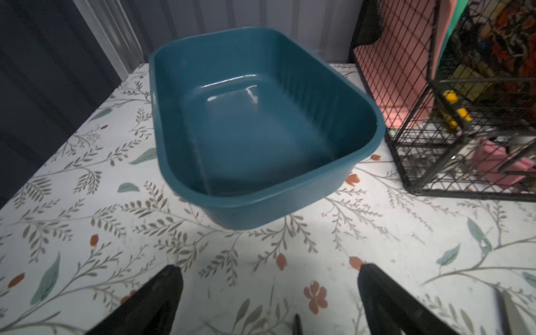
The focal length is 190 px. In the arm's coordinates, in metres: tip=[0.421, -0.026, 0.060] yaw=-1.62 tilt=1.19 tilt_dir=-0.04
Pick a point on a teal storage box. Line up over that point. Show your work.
Teal storage box: pixel (255, 130)
Where the gripper would land: (270, 291)
Offset right in the picture ~ -0.016 m
Offset up in the picture ~ 0.157 m
Picture right, in the arm's axes = (cos(yaw), sin(yaw)) = (cos(-1.62), sin(-1.62)) = (-0.049, -0.999)
Picture up, in the arm's axes = (-sin(yaw), cos(yaw)) = (0.999, -0.049)
Move = offset right * picture right + offset up * picture up = -0.016 * (-0.049, -0.999) + 0.157 * (0.999, -0.049) = (0.158, 0.008) m
Goal = tip + move = (0.421, -0.026) + (0.158, 0.008) = (0.579, -0.018) m
Distance to move = sqrt(0.158**2 + 0.008**2) = 0.158 m
Already lined up (within 0.02 m)? 0.158 >= 0.02, so no
